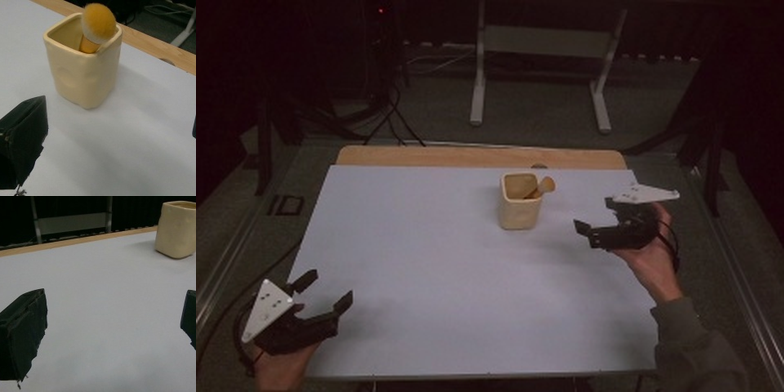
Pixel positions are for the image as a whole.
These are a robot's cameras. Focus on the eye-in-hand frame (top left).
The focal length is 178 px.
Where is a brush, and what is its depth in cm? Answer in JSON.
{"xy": [96, 24], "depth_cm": 15.3}
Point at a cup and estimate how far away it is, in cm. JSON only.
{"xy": [82, 66], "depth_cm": 20.5}
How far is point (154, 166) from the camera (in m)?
0.23
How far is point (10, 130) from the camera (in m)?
0.06
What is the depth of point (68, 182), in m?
0.22
